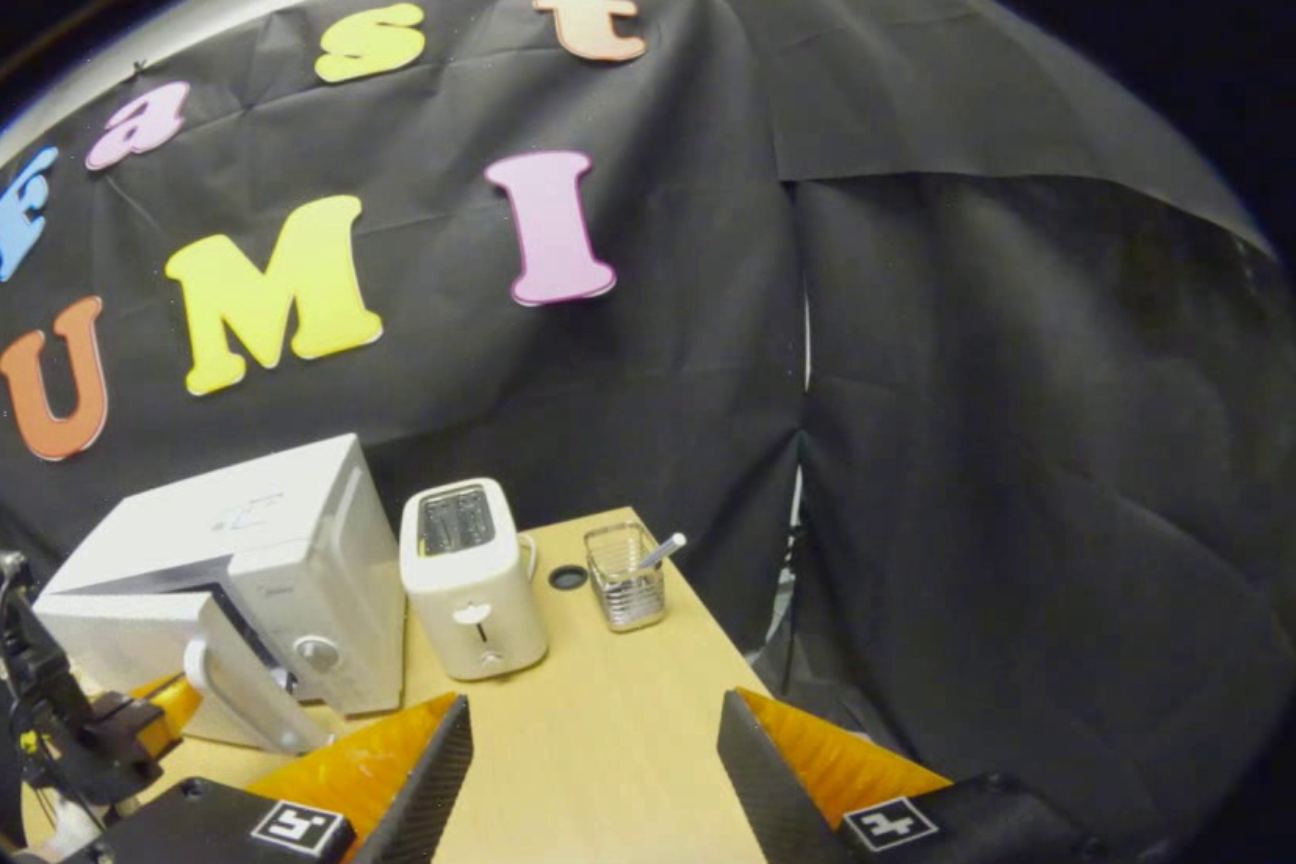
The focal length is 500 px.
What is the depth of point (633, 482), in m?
0.930
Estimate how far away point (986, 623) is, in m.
0.603
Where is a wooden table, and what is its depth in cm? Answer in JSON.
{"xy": [586, 810], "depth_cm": 37.1}
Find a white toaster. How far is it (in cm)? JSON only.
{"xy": [470, 578], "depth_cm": 47.1}
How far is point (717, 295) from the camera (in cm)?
78.3
